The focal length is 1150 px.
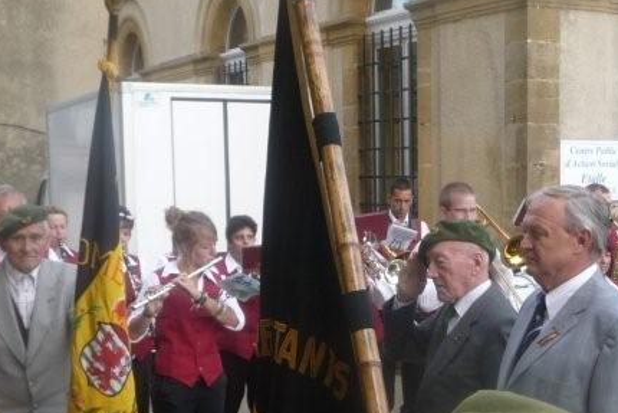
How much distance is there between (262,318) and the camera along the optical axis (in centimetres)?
279

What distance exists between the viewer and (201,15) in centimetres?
1802

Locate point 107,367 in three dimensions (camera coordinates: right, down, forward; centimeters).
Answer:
(-82, 66, 472)

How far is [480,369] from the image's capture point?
429cm

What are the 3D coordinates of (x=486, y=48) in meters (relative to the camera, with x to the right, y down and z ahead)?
(1.78, -1.58, 11.58)

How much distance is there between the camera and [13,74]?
72.6 ft

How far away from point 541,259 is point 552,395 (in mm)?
477

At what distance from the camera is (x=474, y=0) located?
11631 millimetres

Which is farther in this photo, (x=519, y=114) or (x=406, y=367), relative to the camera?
(x=519, y=114)

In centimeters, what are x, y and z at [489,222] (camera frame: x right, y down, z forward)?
(159, 14, 1004)

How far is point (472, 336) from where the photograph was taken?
14.3ft

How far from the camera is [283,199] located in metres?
2.79

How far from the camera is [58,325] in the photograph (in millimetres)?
5167

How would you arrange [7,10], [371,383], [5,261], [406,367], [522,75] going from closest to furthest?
1. [371,383]
2. [5,261]
3. [406,367]
4. [522,75]
5. [7,10]

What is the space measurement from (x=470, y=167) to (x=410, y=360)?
386 cm

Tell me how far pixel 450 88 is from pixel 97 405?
8.08 m

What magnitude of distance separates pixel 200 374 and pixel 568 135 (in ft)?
19.8

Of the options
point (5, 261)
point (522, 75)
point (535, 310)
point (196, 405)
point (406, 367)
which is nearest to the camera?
point (535, 310)

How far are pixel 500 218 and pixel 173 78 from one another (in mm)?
9197

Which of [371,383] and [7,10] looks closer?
[371,383]

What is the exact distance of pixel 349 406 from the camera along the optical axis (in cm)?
256

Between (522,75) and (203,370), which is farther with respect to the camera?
(522,75)

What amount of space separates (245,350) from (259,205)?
4.89m
